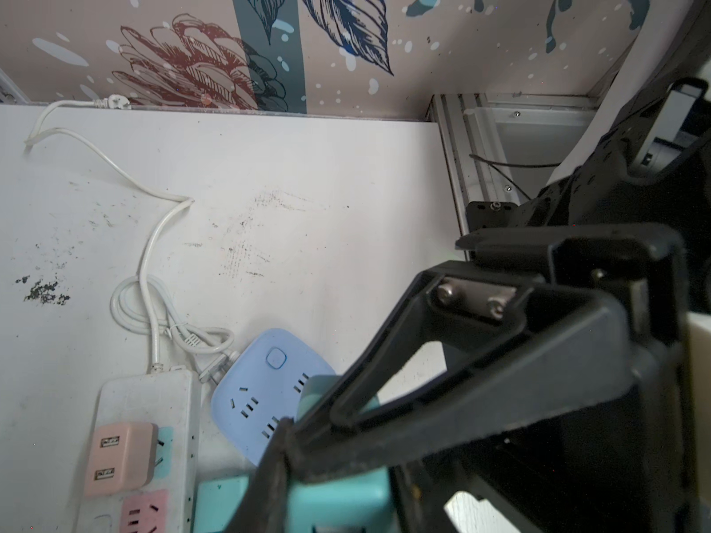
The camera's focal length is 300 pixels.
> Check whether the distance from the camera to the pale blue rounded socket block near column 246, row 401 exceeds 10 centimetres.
Yes
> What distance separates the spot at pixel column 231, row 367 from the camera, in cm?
27.6
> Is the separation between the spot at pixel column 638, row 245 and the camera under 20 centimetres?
Yes
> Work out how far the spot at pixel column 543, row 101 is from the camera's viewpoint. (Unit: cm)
52.4
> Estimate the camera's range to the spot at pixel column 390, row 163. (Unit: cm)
43.7
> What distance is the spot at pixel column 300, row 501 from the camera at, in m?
0.066
